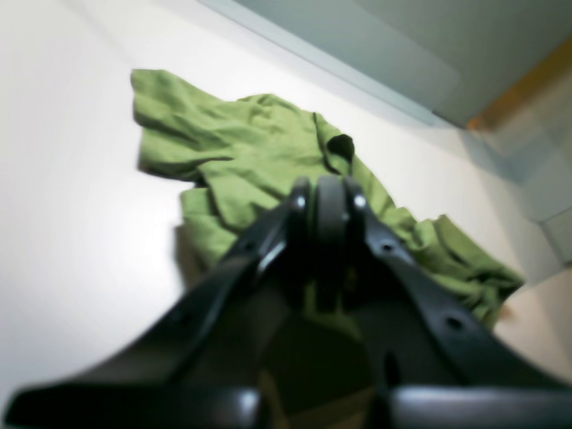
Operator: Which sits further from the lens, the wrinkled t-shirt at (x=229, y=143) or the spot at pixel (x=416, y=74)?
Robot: the spot at pixel (x=416, y=74)
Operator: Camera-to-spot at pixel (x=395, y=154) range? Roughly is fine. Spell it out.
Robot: fifty-two centimetres
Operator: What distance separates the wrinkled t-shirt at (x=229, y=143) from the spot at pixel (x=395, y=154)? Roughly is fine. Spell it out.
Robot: twenty-nine centimetres
